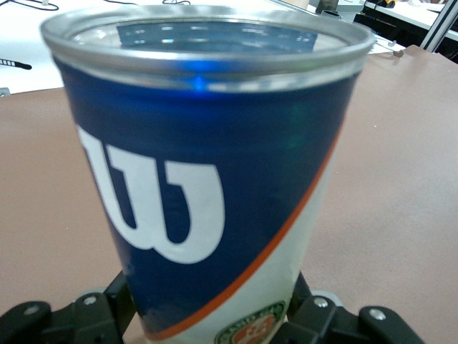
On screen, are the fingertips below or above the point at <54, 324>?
above
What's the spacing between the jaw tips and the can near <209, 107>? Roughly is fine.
13 centimetres
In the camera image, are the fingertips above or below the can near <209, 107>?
below
